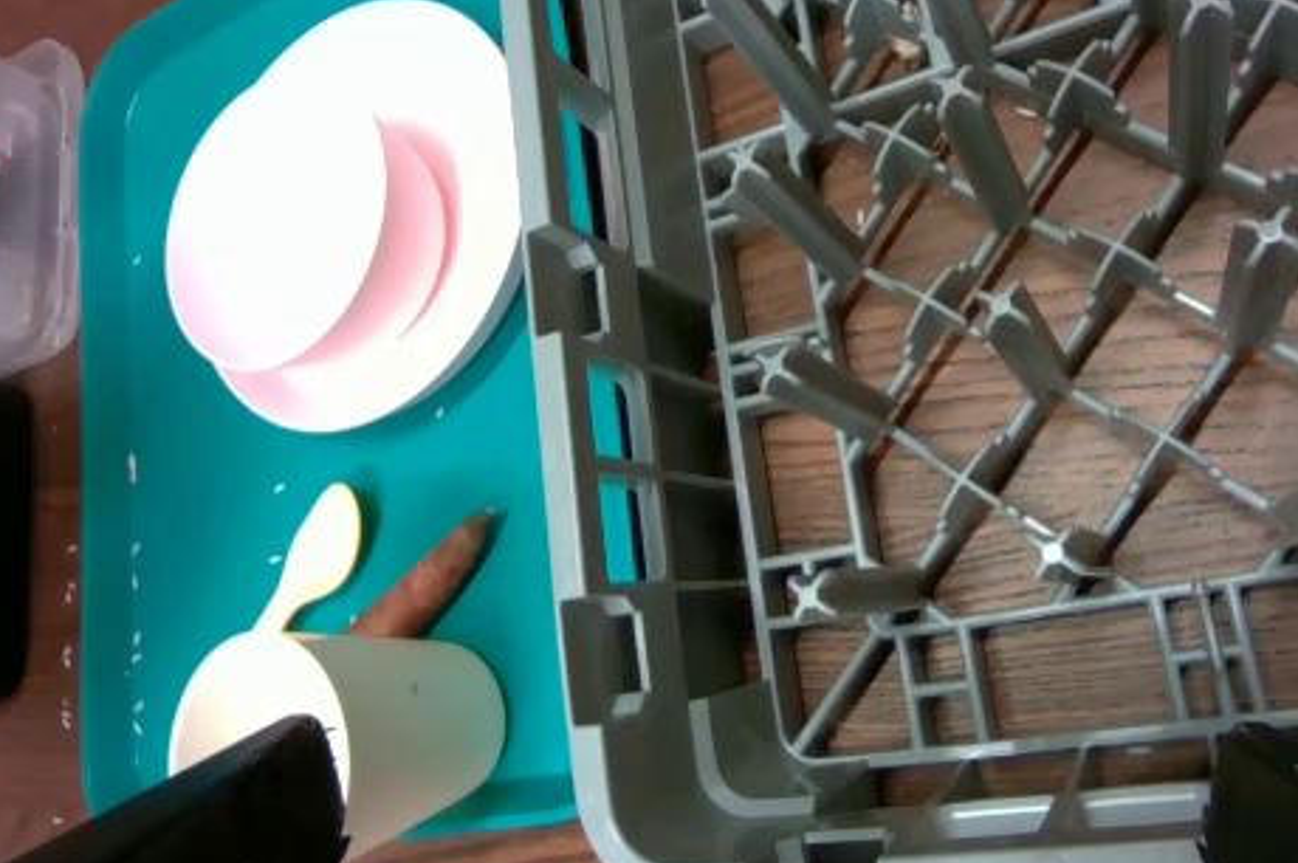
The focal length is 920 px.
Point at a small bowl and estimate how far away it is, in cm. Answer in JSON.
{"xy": [306, 241], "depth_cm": 33.7}
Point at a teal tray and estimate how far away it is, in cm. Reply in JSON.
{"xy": [204, 480], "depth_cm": 42.3}
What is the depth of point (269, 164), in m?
0.351
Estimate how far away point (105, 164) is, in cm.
48.0
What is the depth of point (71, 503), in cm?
46.8
